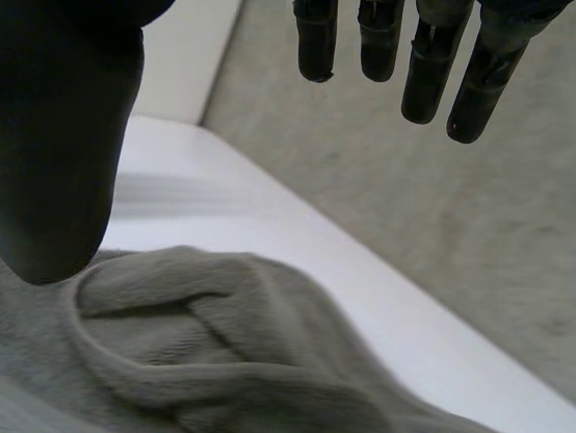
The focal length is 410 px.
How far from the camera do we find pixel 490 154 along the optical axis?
56.1 centimetres

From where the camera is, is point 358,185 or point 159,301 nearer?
point 159,301

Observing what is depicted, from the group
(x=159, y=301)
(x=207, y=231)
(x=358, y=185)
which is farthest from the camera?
(x=358, y=185)

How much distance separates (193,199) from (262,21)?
462 millimetres

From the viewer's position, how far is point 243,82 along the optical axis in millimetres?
868

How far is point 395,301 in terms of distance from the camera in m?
0.549

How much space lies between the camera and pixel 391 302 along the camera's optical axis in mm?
541

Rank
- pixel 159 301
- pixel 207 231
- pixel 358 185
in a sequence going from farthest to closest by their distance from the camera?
pixel 358 185 → pixel 207 231 → pixel 159 301

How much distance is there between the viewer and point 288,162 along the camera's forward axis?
2.603 feet

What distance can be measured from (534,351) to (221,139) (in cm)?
69.9

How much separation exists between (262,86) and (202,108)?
16.9 cm

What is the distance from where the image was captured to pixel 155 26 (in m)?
0.757

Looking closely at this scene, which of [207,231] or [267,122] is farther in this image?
[267,122]

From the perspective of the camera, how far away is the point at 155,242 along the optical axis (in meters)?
0.430

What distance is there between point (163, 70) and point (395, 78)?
1.480ft

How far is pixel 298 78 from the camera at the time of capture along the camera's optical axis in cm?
77.2

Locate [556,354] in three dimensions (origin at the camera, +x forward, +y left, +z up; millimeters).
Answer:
(511, -347, -178)

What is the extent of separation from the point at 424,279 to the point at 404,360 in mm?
216

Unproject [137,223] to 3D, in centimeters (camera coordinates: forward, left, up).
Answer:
(44.9, 16.3, -0.7)

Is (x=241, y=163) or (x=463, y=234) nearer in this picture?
(x=463, y=234)

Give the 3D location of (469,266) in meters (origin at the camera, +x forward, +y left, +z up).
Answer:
(0.580, -0.261, -0.073)

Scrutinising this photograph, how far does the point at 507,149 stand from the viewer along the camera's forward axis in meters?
0.546

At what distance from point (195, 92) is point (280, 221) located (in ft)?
1.388
